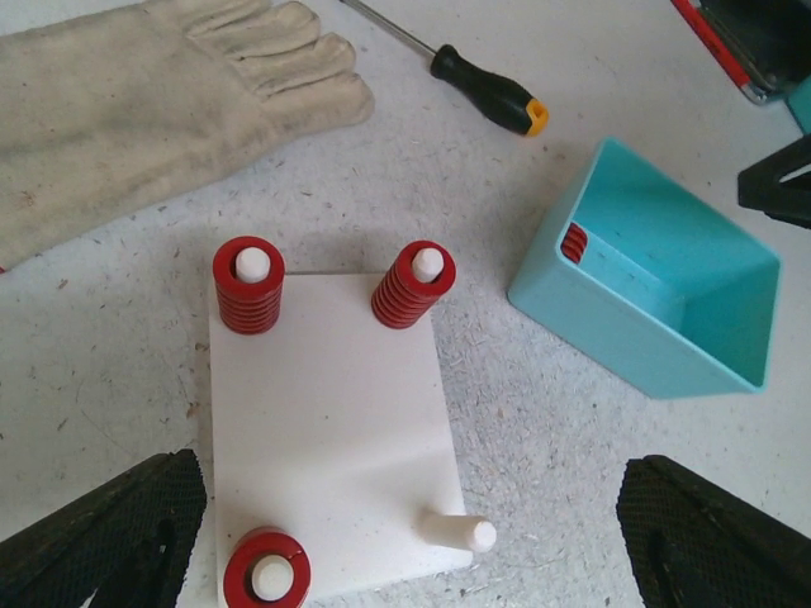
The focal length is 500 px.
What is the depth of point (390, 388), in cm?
26.6
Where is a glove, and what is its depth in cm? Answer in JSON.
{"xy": [136, 104], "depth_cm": 27.2}
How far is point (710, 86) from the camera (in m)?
0.505
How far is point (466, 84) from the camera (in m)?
0.372
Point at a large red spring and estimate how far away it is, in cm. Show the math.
Pixel: (249, 304)
Edges: (216, 285), (281, 285)
Size in the image = 281 − 216 = 65 px
True size ≈ 2.6 cm
Distance from the camera = focal length × true size / size in the image = 500 × 2.6 / 65 = 20.0 cm
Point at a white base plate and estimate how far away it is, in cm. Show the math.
Pixel: (333, 443)
Edges: (215, 447), (448, 420)
Size in the image = √((448 − 215)² + (447 − 420)²) = 235 px
True size ≈ 11.8 cm
Distance from the camera = focal length × true size / size in the image = 500 × 11.8 / 235 = 25.1 cm
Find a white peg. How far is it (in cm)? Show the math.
Pixel: (251, 260)
Edges: (253, 247), (253, 283)
Size in the image = 283 − 247 = 36 px
True size ≈ 1.5 cm
Distance from the camera = focal length × true size / size in the image = 500 × 1.5 / 36 = 20.8 cm
